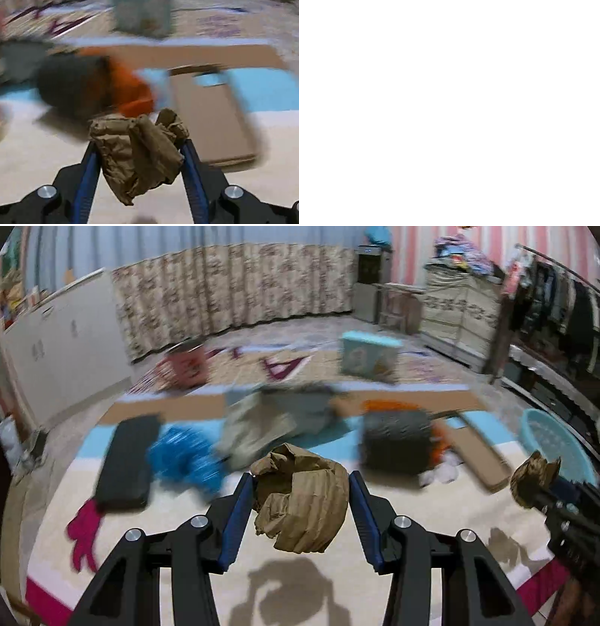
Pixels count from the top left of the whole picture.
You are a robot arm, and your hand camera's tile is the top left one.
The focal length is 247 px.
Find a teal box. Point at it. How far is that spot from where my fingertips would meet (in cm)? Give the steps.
Where the fingertips would meet: at (141, 149), depth ≈ 12.9 cm
Teal box: at (142, 11), depth ≈ 39.7 cm
Ahead = object depth − fingertip depth = 39.7 − 12.9 = 26.8 cm
Right of the fingertips ≈ 0.4 cm
Down from the fingertips ≈ -15.2 cm
Total distance = √(ahead² + right² + down²) = √(26.8² + 0.4² + (-15.2)²) = 30.8 cm
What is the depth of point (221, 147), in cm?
19.8
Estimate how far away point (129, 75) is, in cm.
24.4
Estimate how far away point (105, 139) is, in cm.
10.8
